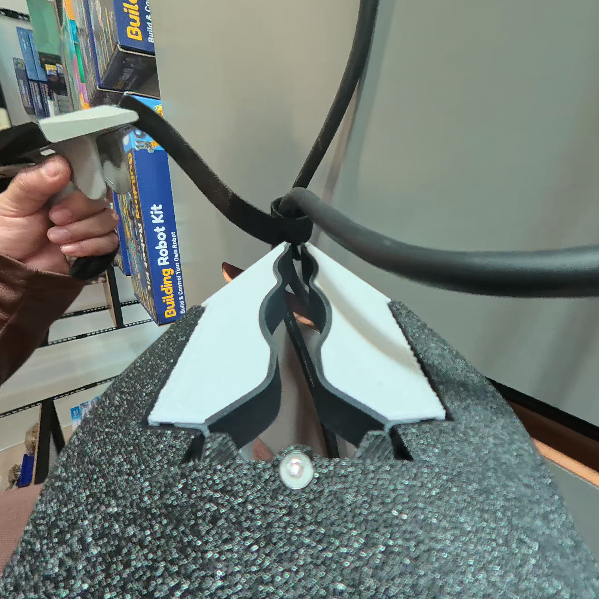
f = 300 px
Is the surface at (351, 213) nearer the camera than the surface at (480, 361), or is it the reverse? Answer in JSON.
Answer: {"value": "surface at (480, 361)"}
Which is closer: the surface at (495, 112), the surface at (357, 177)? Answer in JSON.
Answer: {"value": "surface at (495, 112)"}
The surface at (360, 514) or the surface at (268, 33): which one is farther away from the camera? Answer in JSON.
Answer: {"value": "surface at (268, 33)"}
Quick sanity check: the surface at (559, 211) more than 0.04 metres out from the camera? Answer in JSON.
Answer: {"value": true}
